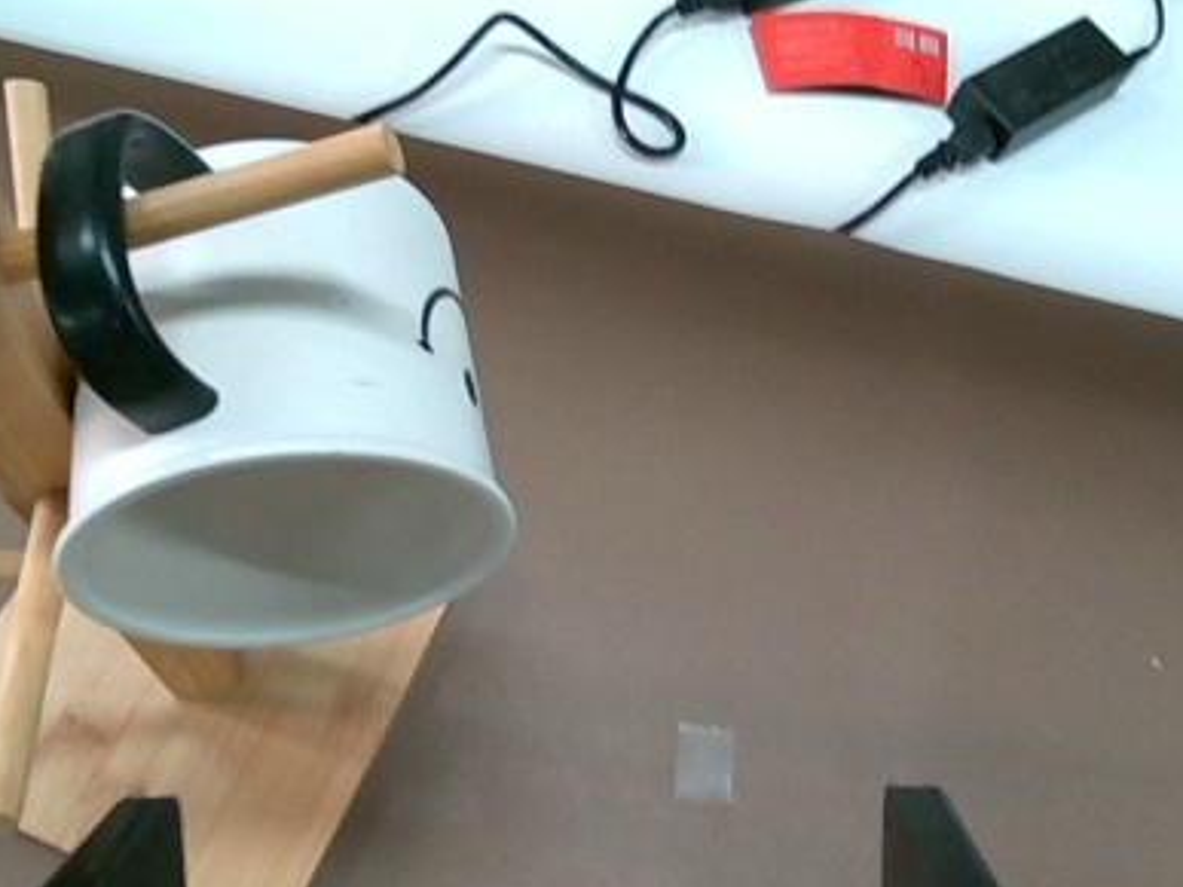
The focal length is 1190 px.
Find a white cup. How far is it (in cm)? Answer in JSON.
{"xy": [331, 509], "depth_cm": 29.8}
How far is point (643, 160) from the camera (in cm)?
64.8
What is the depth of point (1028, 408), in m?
0.594
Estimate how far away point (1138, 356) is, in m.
0.617
